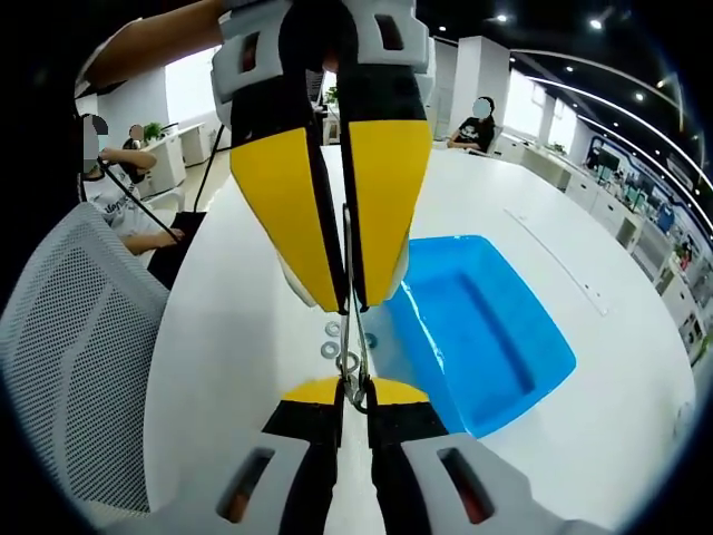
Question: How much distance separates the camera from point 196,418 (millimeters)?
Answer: Roughly 123 mm.

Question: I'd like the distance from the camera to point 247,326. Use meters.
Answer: Roughly 0.194 m.

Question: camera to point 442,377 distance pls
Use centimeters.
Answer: I'd say 12.2 cm.

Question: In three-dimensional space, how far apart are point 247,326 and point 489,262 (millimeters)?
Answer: Around 244 mm, point to point.

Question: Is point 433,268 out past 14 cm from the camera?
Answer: yep

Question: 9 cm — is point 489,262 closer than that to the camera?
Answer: nope

